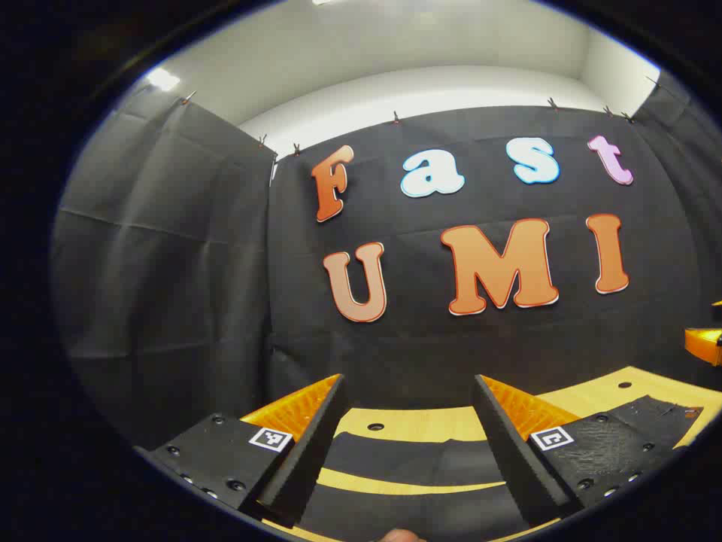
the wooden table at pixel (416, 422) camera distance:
63.4 cm
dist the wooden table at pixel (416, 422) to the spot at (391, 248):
70.3 cm
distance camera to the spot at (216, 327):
78.4 cm
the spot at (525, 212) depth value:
63.6 cm
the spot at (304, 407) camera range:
10.5 cm
